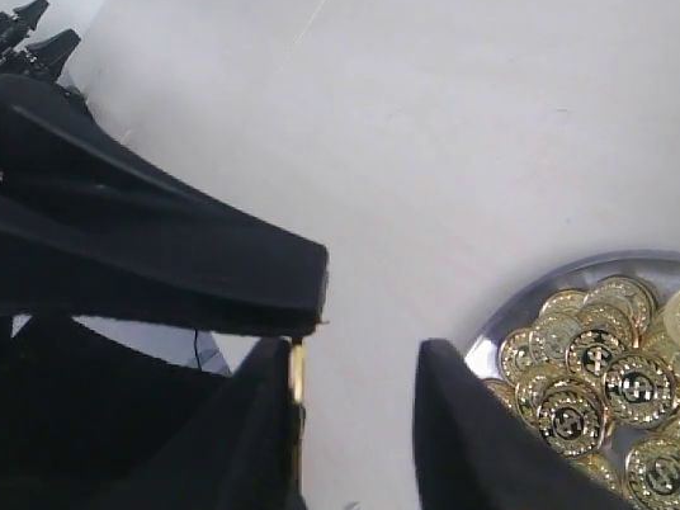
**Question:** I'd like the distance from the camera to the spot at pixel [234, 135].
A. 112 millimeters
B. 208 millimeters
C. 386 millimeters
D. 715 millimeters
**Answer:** D

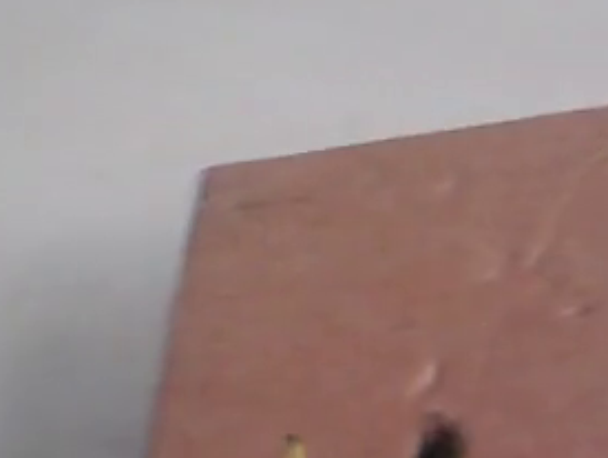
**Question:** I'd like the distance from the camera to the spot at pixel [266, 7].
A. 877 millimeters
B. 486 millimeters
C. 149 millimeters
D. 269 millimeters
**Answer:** B

